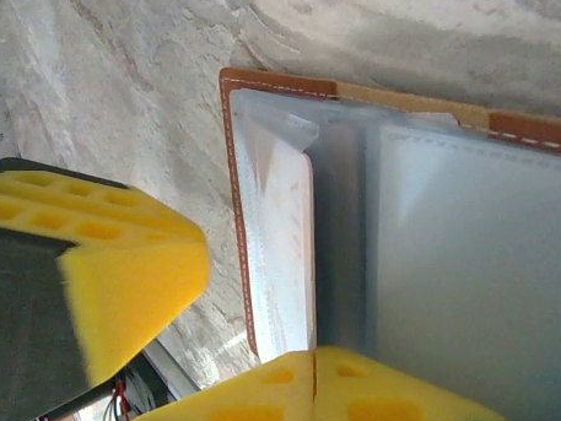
### From the camera, how far is the surface at column 527, row 305? Answer in a sentence.
From where the picture was taken, the surface at column 527, row 305 is about 71 mm away.

### Depth estimate for the surface at column 424, row 343, please. Answer in a sentence.
The depth of the surface at column 424, row 343 is 89 mm.

### The surface at column 4, row 300 is it farther from camera than the surface at column 14, row 112?
Nope

### Distance of the surface at column 424, row 343 relative to the surface at column 243, row 118? Answer in a sentence.
distance from the surface at column 243, row 118 to the surface at column 424, row 343 is roughly 81 mm

### From the camera, how far is the surface at column 49, row 217? Answer in a sentence.
Seen from the camera, the surface at column 49, row 217 lies at a depth of 123 mm.

### How much is the distance from the surface at column 446, row 365 to the surface at column 49, row 217? Answer in a sentence.
The segment joining the surface at column 446, row 365 and the surface at column 49, row 217 has a length of 99 mm.

